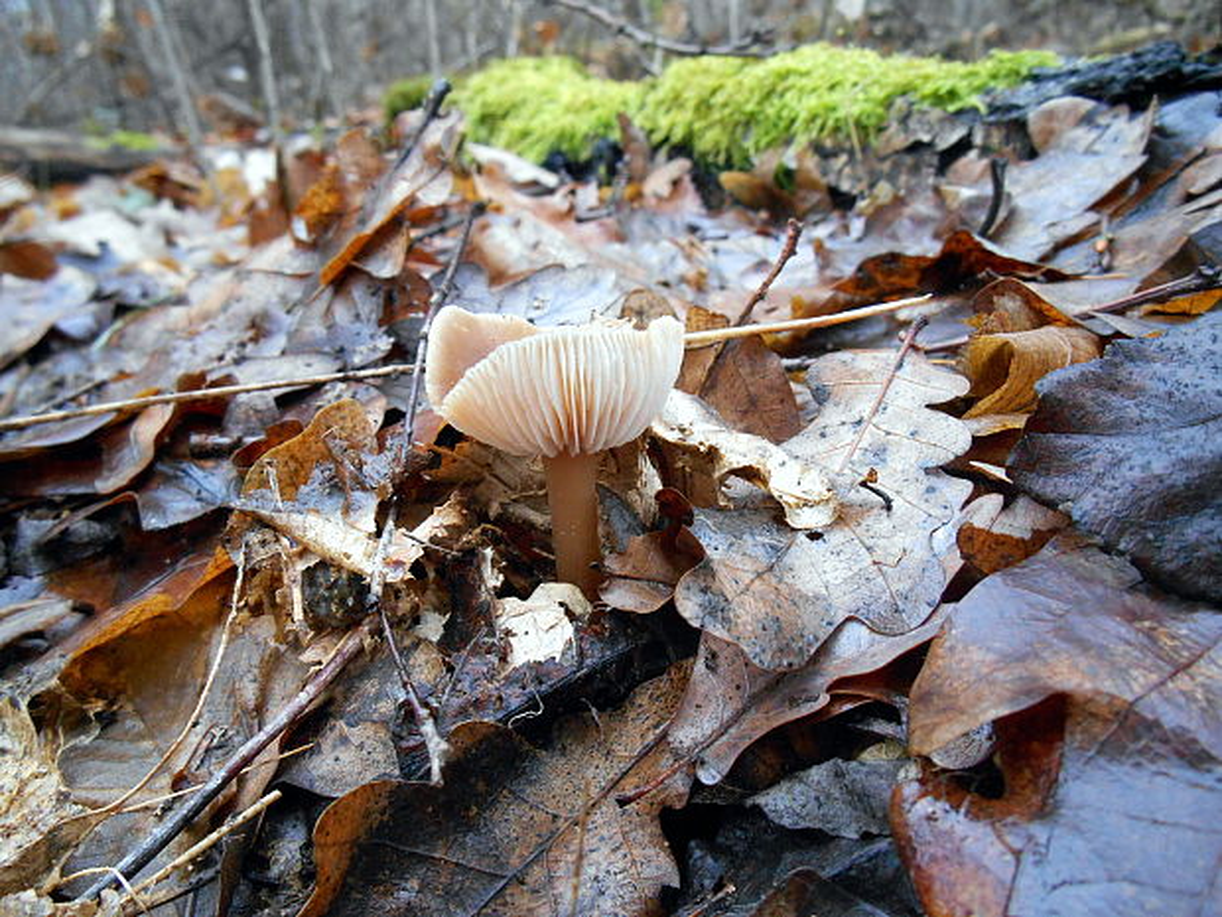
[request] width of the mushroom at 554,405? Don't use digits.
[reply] four centimetres
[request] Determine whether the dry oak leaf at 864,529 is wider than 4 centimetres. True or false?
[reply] true
